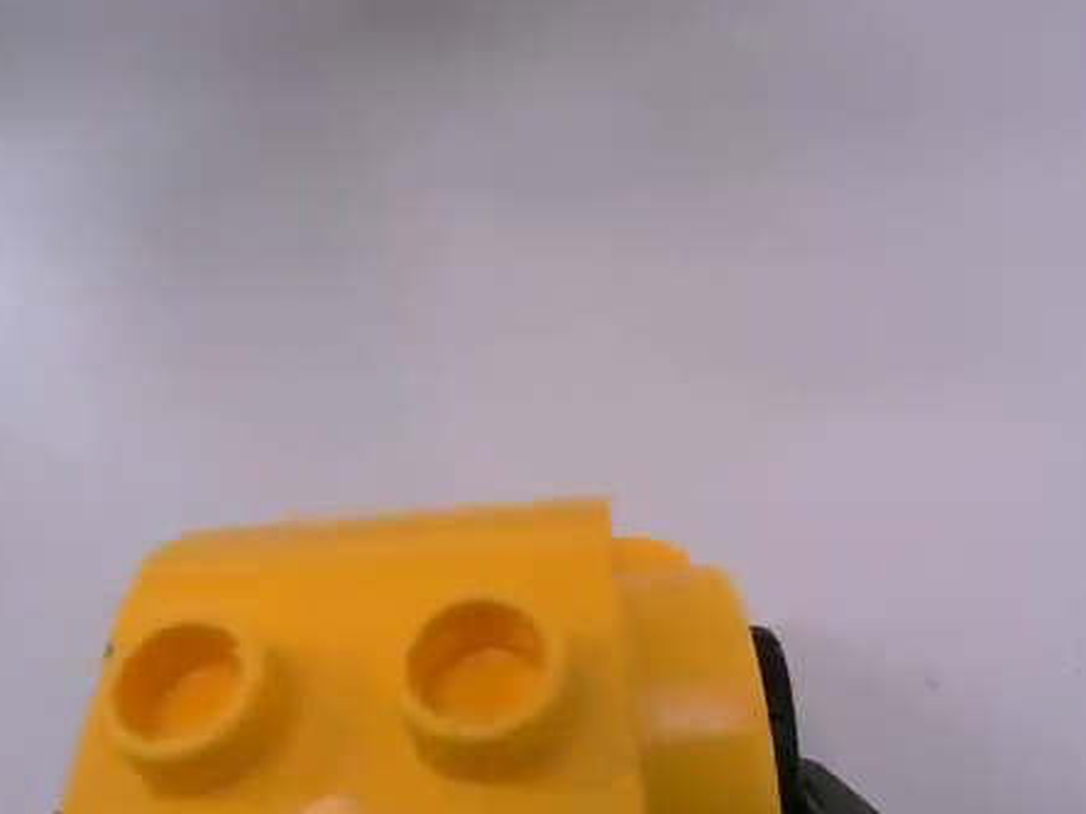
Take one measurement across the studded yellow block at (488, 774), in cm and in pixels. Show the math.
Physical span ≈ 5.0 cm
Edges: (72, 774), (771, 774)
Apparent span = 771 - 72 = 699 px
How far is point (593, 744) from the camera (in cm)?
6.1
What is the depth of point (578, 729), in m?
0.061
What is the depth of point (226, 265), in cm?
18.5
